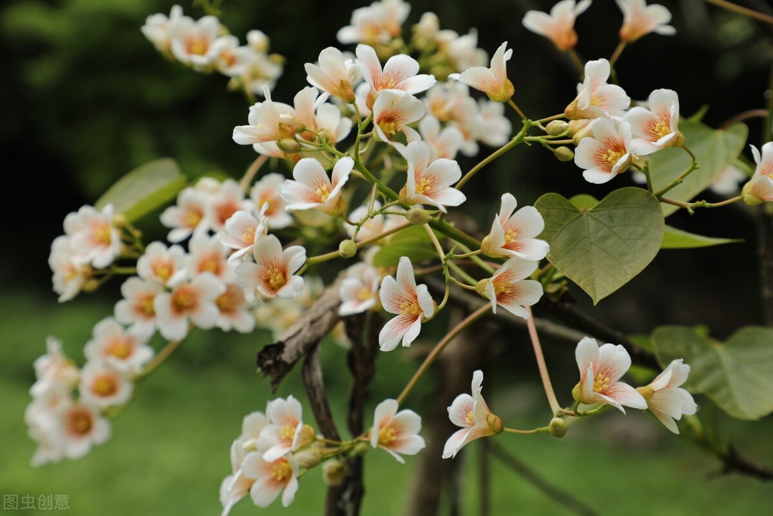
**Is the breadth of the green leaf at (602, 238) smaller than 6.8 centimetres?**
Yes.

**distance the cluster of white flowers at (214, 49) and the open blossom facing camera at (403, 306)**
Close to 271 millimetres.

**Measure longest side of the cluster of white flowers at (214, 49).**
It comes to about 84 millimetres.

